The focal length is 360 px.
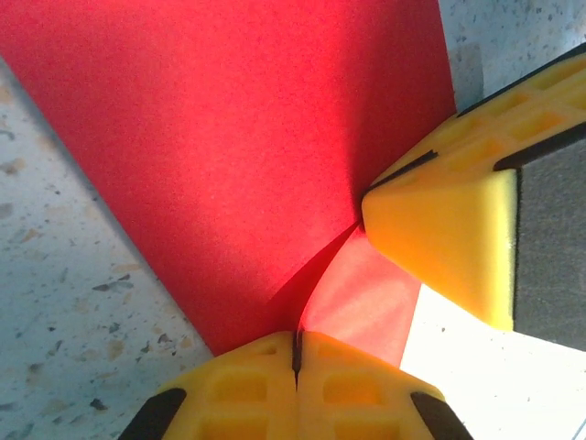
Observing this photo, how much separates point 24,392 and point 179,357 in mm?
28

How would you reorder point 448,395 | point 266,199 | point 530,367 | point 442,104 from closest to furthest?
point 266,199 → point 442,104 → point 448,395 → point 530,367

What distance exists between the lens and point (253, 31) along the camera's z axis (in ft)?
0.237

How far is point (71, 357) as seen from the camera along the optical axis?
68 mm

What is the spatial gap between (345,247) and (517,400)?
14.7 cm

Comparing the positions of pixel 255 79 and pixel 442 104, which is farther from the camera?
pixel 442 104

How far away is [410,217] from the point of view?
79mm

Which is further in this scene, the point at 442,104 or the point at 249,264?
the point at 442,104

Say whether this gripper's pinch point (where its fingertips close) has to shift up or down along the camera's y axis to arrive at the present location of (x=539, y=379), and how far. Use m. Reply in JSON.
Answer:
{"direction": "down", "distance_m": 0.048}

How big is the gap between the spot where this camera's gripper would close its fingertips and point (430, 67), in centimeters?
8.5

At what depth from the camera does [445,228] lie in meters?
0.072

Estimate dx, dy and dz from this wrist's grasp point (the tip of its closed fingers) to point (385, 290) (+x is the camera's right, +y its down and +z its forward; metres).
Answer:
(0.026, -0.013, 0.012)

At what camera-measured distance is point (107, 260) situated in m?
0.068

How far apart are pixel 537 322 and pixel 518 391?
135 mm

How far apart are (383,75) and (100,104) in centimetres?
6.6

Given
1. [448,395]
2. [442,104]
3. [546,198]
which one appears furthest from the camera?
[448,395]

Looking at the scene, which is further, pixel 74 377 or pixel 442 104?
pixel 442 104

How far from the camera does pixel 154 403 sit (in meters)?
0.059

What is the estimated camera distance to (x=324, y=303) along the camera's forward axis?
0.312 ft

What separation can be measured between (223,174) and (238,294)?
0.091 feet

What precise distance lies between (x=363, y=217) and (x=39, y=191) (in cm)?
7.1

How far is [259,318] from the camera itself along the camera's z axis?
87mm

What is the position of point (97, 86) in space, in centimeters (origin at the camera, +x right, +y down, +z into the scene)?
(-3.4, -2.3, 6.1)

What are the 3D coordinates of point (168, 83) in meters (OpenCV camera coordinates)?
(-0.023, -0.025, 0.066)

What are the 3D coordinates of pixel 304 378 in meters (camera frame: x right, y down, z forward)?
(0.002, 0.030, 0.067)

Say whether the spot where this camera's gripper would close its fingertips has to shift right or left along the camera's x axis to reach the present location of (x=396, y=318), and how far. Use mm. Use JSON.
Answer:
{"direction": "right", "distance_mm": 31}

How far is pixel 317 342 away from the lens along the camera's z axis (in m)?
0.082
